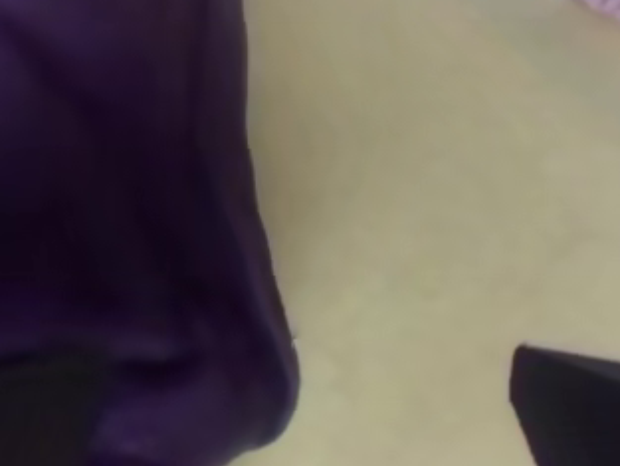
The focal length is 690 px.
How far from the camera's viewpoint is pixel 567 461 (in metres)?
0.091

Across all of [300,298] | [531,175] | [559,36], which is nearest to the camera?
[300,298]

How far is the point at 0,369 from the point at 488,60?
0.307 meters

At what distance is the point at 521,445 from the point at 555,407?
0.146 m

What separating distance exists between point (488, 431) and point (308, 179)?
11.4 centimetres

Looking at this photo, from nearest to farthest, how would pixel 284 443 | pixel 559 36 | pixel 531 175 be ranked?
pixel 284 443, pixel 531 175, pixel 559 36

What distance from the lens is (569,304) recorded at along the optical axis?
26.6 cm

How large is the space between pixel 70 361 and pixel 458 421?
0.162 m

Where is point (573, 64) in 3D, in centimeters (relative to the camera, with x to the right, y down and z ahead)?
(15.0, -9.4, 35.9)

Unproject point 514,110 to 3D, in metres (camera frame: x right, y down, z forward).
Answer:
(0.100, -0.059, 0.319)

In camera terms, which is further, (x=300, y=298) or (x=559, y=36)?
(x=559, y=36)

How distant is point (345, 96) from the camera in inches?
11.35

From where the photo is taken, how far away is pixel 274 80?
28.0 centimetres

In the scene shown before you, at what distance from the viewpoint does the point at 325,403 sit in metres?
0.214

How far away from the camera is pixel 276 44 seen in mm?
292

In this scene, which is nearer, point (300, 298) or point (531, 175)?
point (300, 298)

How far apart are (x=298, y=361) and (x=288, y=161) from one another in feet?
0.268

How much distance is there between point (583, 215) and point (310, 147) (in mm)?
131

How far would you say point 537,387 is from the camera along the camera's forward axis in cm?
10.0

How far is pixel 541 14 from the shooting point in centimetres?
37.6

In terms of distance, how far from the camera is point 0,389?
74 millimetres

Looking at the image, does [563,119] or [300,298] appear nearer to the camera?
[300,298]

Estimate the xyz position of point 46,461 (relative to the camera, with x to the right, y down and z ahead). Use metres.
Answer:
(-0.037, 0.032, 0.087)
